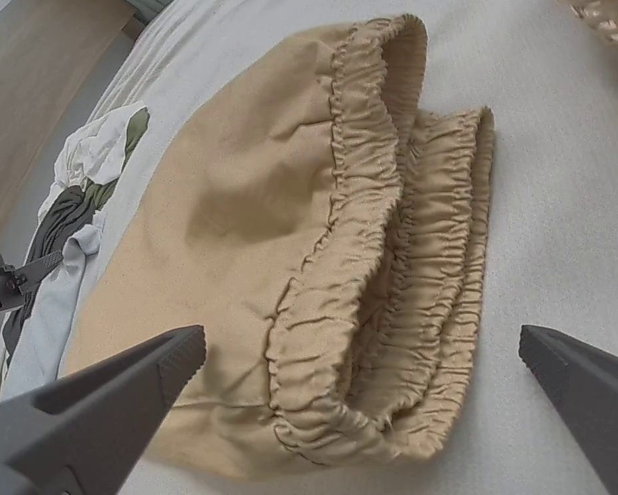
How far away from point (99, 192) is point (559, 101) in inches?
23.46

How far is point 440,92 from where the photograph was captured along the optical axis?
0.150 m

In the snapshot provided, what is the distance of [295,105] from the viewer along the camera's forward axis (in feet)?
0.475

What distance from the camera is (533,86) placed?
0.115m

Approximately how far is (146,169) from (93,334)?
0.274 metres

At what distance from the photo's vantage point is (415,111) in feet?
0.442

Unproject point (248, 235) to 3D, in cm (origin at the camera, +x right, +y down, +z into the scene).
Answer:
(-2.7, -0.5, 15.7)

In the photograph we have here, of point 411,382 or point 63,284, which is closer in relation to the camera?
point 411,382

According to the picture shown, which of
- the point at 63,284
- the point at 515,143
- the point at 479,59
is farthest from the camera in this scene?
the point at 63,284

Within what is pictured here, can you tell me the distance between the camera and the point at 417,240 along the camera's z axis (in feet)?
0.409

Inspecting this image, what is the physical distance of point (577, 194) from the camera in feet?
0.312

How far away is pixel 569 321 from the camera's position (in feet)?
0.295

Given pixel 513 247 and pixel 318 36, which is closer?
pixel 513 247

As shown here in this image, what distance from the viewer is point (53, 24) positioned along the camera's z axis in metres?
0.898

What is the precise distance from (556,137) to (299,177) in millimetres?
103

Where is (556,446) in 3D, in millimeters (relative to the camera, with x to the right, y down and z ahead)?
(70, 65, 84)

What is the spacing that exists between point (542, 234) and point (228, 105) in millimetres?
158

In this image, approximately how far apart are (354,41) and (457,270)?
9.9 cm

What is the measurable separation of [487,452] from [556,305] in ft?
0.173

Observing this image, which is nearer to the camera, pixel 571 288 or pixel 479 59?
pixel 571 288

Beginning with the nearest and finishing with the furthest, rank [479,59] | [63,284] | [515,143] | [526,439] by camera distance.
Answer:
[526,439]
[515,143]
[479,59]
[63,284]

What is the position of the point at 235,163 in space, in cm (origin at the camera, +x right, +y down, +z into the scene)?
(-3.6, -3.9, 16.1)

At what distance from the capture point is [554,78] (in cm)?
10.8
